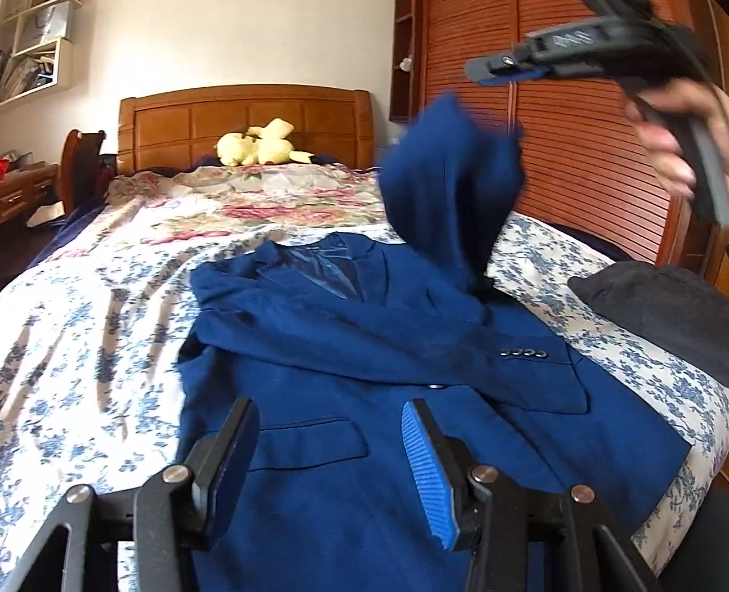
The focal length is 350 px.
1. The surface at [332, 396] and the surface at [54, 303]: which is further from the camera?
The surface at [54, 303]
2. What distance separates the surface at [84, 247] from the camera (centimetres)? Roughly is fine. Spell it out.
Sixty-six centimetres
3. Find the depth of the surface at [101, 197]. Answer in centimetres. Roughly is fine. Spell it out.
One hundred eight centimetres
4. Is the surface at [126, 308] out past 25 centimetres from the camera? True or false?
True
